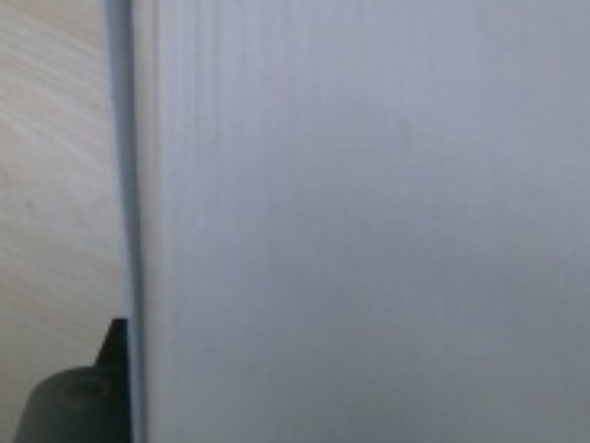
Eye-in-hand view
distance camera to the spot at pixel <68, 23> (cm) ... 34.0
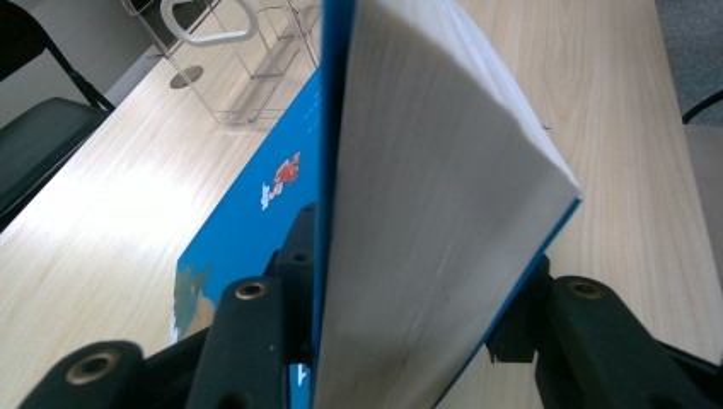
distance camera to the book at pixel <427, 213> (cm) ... 5.9
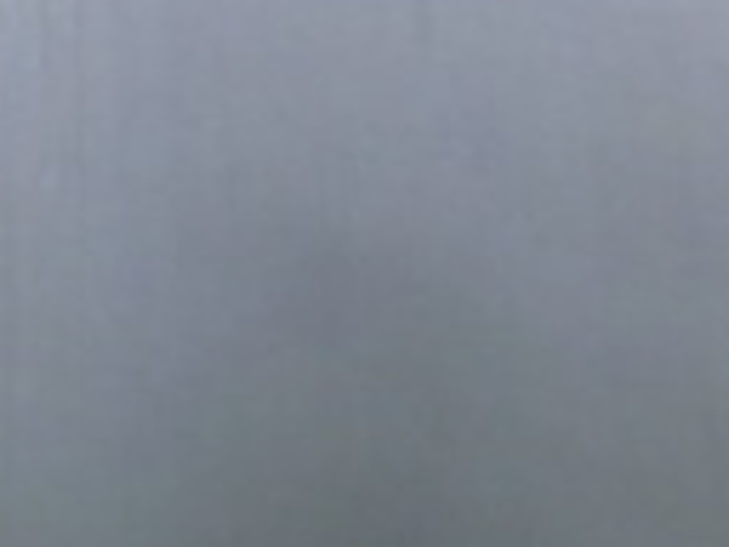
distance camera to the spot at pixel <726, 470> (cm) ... 7.0
